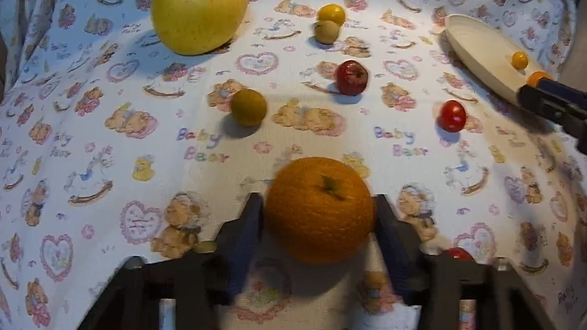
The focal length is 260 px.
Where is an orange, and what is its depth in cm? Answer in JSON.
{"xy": [319, 205], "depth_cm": 9.5}
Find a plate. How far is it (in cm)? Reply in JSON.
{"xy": [483, 48], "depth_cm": 29.2}
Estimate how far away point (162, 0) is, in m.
0.150
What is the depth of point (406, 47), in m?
0.254
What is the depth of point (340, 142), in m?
0.161
